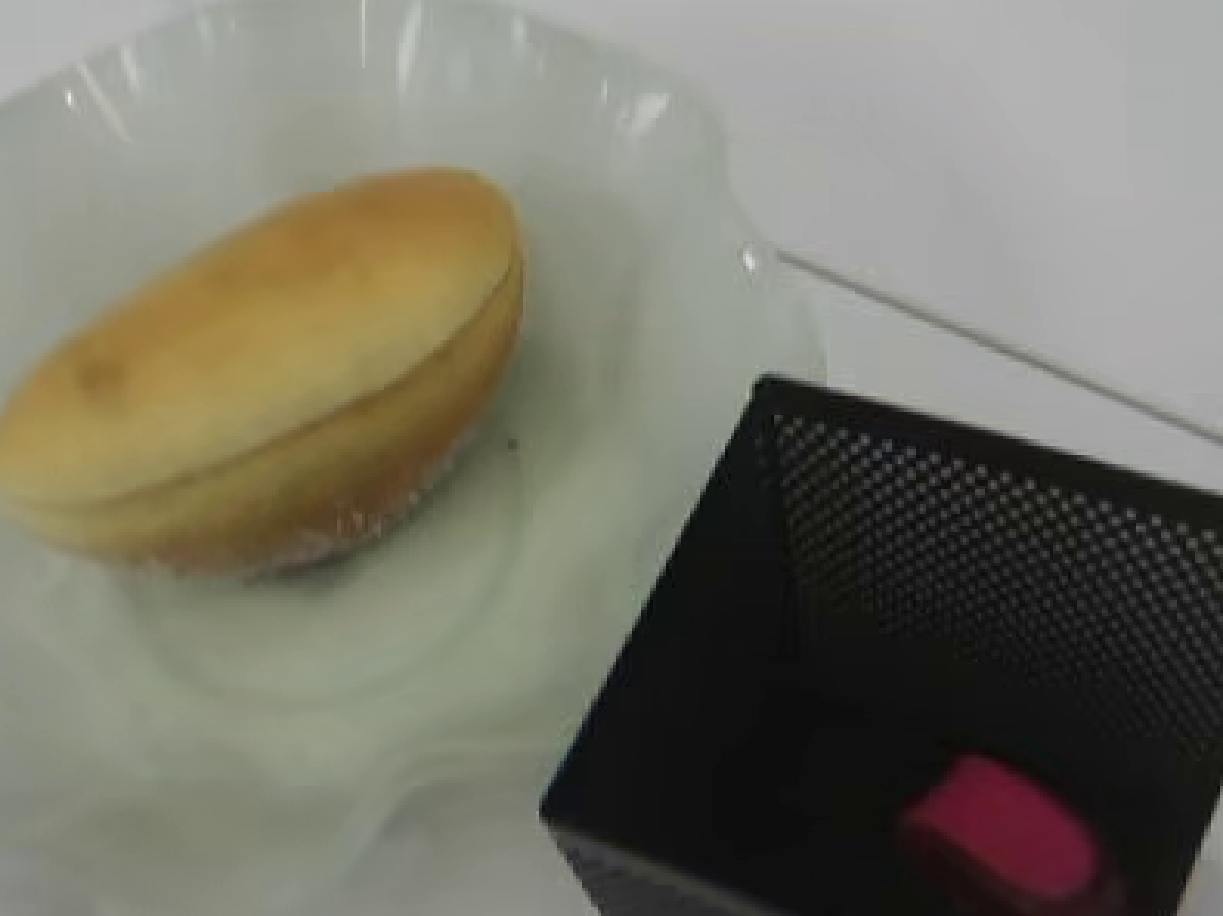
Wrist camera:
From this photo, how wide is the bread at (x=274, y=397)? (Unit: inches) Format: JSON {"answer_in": 2.6}
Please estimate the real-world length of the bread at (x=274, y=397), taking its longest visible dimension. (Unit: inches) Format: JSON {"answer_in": 4.3}
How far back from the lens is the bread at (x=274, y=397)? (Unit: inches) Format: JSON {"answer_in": 11.5}
